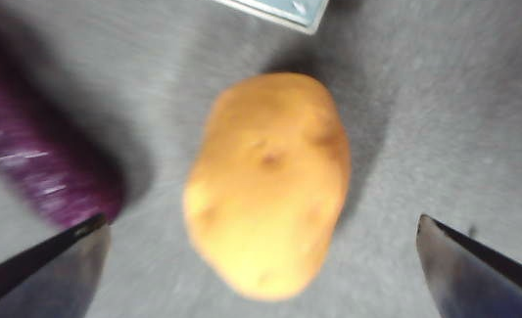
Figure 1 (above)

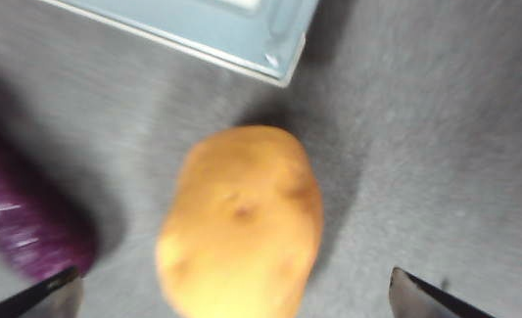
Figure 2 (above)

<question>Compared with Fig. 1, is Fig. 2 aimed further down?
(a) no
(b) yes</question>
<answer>(a) no</answer>
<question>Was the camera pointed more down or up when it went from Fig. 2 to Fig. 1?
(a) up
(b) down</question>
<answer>(b) down</answer>
